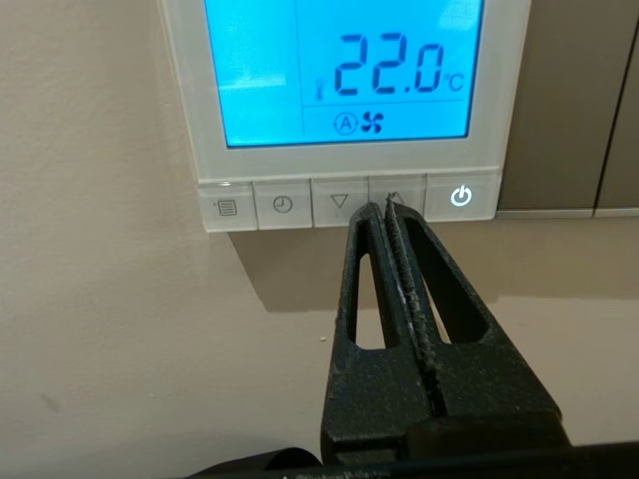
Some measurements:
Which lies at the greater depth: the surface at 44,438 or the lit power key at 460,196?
The surface at 44,438
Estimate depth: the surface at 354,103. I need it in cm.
About 10.6 cm
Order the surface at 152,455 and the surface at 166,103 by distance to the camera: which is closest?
The surface at 166,103
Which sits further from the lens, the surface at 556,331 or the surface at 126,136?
The surface at 556,331
